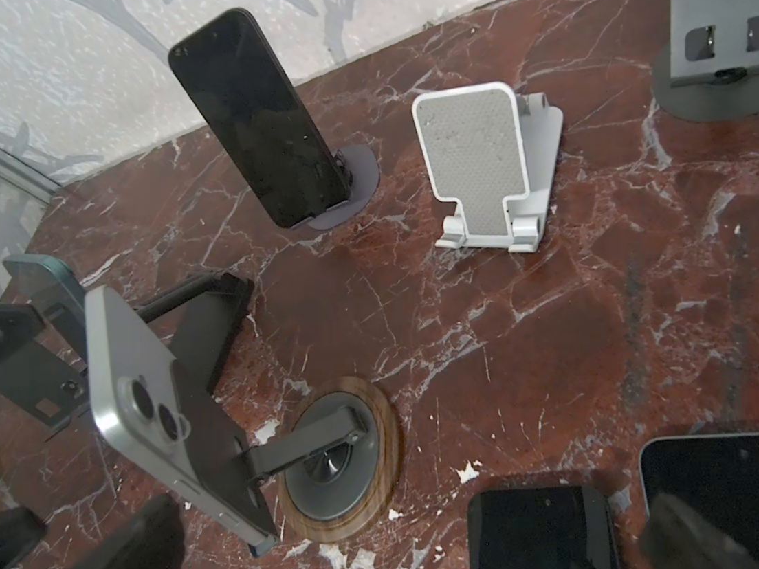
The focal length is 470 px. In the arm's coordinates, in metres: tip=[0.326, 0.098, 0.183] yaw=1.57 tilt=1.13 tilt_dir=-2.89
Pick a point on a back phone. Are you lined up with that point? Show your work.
Back phone: at (225, 66)
Where the gripper would land if lowered straight down: (571, 556)
Offset right in the image ≈ -0.150 m
Offset up in the image ≈ 0.271 m
Image right, in the arm's axes = (cos(yaw), sin(yaw)) = (cos(1.57), sin(1.57)) = (0.001, 1.000)
Image up, in the arm's axes = (-sin(yaw), cos(yaw)) = (-1.000, 0.001)
Move = offset right · image right + offset up · image up = -0.150 · (0.001, 1.000) + 0.271 · (-1.000, 0.001) = (-0.271, -0.150) m
New position = tip + move = (0.326, 0.098) + (-0.271, -0.150) = (0.055, -0.052) m
Length of the move = √((-0.271)² + (-0.150)²) = 0.310 m
Lined up (within 0.02 m)? 0.310 ≥ 0.02, so no
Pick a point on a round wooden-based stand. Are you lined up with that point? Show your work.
Round wooden-based stand: at (335, 493)
Where the gripper would land if lowered straight down: (571, 556)
Offset right in the image ≈ -0.132 m
Offset up in the image ≈ 0.035 m
Image right, in the arm's axes = (cos(yaw), sin(yaw)) = (cos(1.57), sin(1.57)) = (0.001, 1.000)
Image up, in the arm's axes = (-sin(yaw), cos(yaw)) = (-1.000, 0.001)
Move = offset right · image right + offset up · image up = -0.132 · (0.001, 1.000) + 0.035 · (-1.000, 0.001) = (-0.035, -0.132) m
New position = tip + move = (0.326, 0.098) + (-0.035, -0.132) = (0.291, -0.034) m
Length of the move = √((-0.035)² + (-0.132)²) = 0.137 m
Lined up (within 0.02 m)? 0.137 ≥ 0.02, so no
